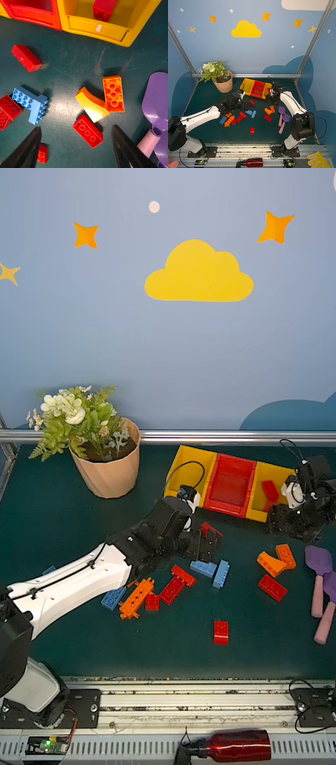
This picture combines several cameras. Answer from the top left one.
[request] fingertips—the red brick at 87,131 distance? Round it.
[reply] 14cm.
